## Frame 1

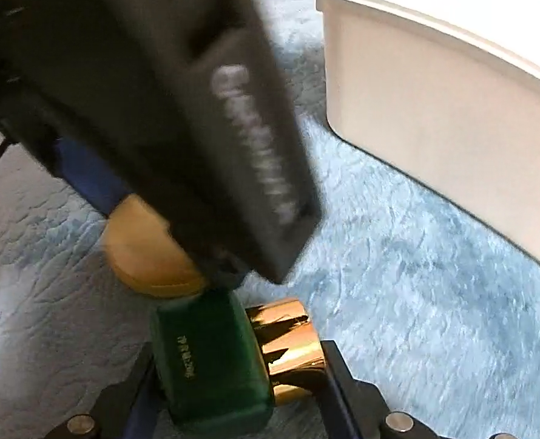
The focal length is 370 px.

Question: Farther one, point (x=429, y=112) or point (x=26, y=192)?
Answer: point (x=26, y=192)

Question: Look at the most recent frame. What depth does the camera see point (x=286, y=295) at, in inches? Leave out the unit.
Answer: 5.2

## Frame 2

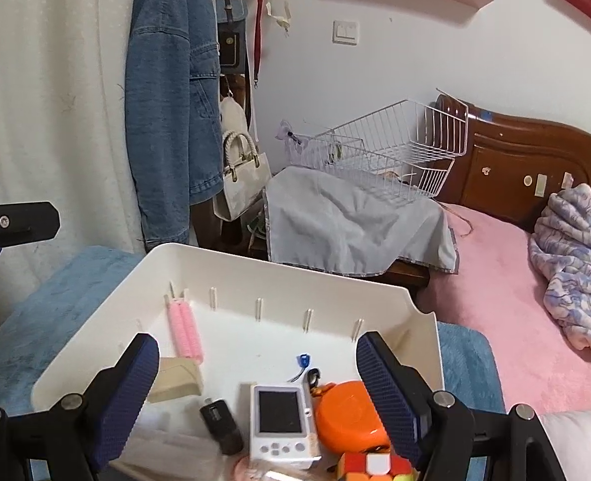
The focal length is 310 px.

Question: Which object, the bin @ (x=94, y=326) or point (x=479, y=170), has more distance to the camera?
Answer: point (x=479, y=170)

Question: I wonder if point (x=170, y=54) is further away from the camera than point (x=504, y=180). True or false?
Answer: false

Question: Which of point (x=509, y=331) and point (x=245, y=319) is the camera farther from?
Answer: point (x=509, y=331)

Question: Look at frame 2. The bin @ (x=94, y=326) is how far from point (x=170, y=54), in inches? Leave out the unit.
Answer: 21.9

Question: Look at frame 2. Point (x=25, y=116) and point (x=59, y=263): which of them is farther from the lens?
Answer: point (x=59, y=263)

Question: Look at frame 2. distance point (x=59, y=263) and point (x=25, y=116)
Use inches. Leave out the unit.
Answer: 11.4

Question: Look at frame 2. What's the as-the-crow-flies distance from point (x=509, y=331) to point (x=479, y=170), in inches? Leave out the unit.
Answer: 24.5

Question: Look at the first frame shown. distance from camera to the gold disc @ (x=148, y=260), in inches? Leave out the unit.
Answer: 4.9

